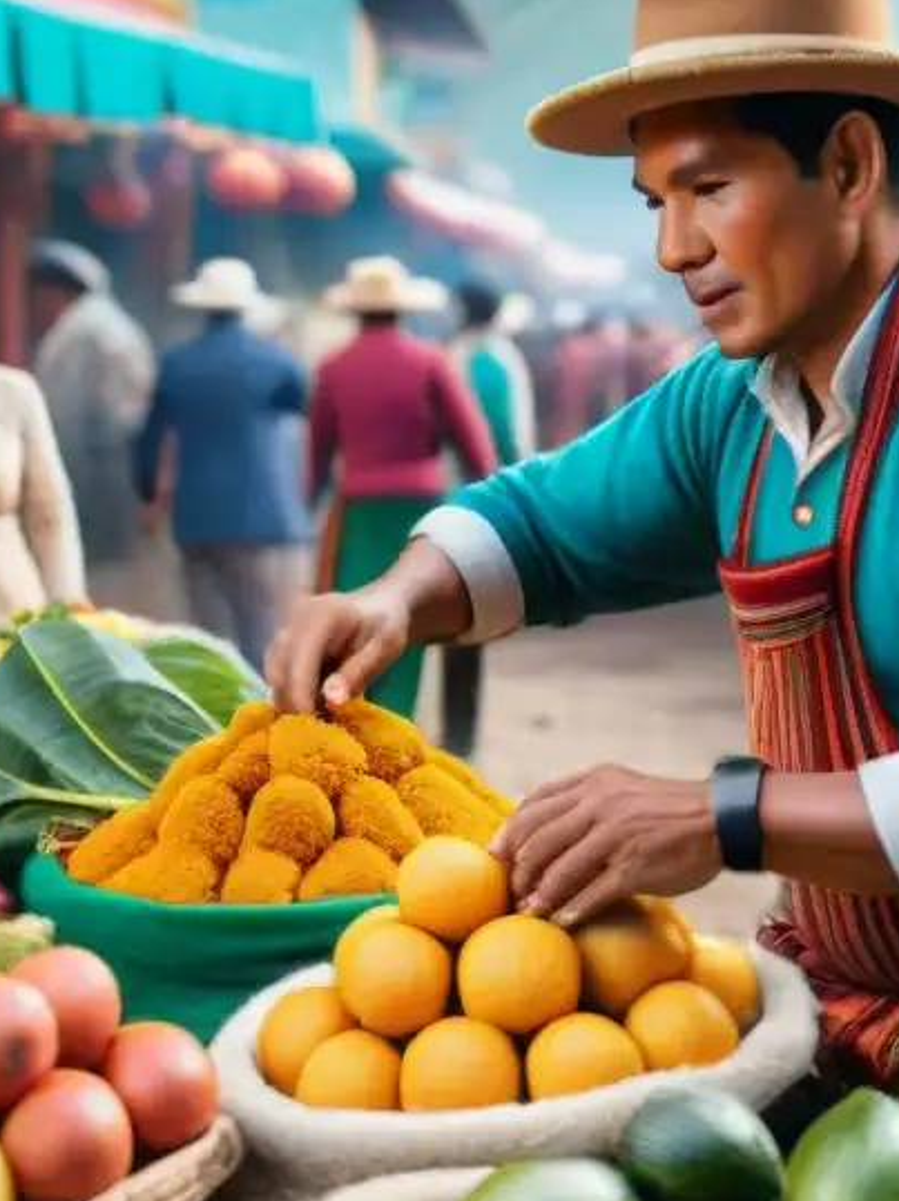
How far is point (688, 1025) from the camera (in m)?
1.813
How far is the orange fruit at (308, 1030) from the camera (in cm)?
185.8
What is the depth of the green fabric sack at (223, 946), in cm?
209.8
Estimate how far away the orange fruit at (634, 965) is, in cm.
185.9
